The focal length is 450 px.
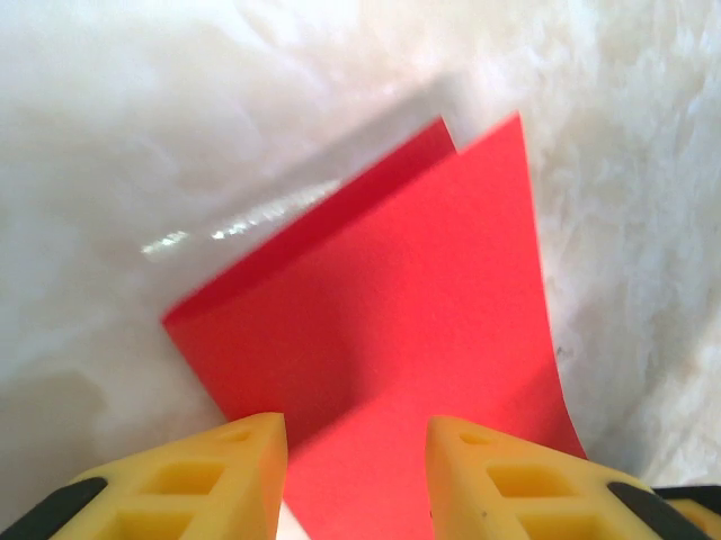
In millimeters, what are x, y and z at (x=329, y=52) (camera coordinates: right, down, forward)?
(-6, -52, 103)

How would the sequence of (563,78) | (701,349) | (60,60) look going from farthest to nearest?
(701,349) > (563,78) > (60,60)

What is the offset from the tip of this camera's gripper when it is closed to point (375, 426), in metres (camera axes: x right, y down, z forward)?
(0.005, 0.006, 0.023)

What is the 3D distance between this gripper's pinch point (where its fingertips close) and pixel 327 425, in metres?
0.02

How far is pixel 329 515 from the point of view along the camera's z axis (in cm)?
11.1

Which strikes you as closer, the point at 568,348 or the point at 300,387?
the point at 300,387

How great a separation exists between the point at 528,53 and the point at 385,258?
0.09 metres

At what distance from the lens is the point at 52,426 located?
7.8 centimetres

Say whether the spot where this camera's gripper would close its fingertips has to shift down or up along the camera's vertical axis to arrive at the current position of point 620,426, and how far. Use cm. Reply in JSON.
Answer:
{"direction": "down", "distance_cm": 3.3}

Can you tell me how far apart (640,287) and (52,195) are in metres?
0.22

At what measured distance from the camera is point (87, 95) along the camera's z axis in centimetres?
7.7

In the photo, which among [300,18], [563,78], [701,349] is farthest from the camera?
[701,349]

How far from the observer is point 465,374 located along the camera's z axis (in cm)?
13.5

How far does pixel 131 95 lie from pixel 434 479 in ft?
0.30

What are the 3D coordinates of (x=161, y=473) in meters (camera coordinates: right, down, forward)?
(-0.030, 0.031, 0.069)

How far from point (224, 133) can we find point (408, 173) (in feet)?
0.16

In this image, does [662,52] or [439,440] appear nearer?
[439,440]

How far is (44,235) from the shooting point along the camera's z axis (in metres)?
0.07

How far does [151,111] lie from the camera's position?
8.3cm

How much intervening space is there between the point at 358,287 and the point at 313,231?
1.9cm

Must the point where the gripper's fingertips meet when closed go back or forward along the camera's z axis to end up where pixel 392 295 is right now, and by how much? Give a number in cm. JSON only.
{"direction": "forward", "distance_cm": 2.3}

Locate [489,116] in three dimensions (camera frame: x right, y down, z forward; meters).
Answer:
(0.041, -0.048, 0.134)

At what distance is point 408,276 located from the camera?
11.9cm

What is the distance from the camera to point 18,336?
7.4cm

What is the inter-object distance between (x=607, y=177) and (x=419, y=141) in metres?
0.10

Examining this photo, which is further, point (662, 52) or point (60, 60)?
point (662, 52)

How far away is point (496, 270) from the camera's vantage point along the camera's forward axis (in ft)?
0.46
